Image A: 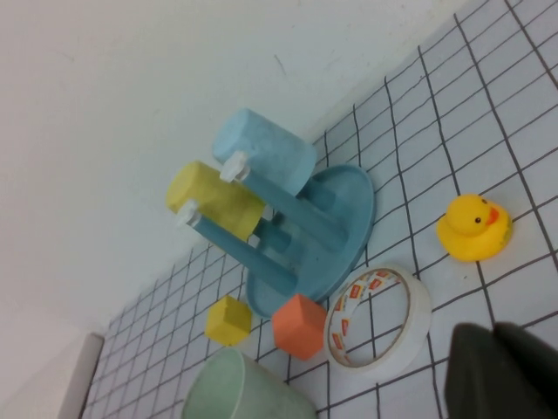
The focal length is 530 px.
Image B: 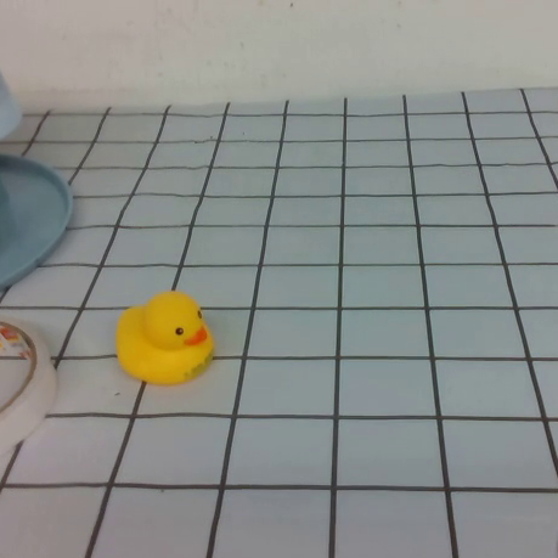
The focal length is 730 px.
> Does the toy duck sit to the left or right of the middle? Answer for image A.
right
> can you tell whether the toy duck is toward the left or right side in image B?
left
